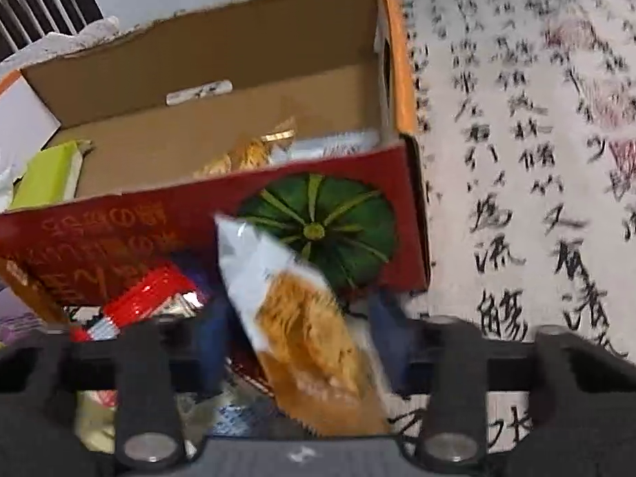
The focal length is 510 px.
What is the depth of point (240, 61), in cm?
38.5
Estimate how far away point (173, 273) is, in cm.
16.5
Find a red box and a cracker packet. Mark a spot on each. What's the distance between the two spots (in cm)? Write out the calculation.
Red box: at (319, 56), depth ≈ 37.6 cm
Cracker packet: at (319, 373), depth ≈ 11.0 cm
Offset in the image plane ≈ 13.4 cm
Depth offset = 37.6 - 11.0 = 26.6 cm
Total distance = sqrt(offset in the image plane^2 + depth offset^2) = sqrt(13.4^2 + 26.6^2) = 29.8 cm
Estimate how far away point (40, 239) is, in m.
0.194
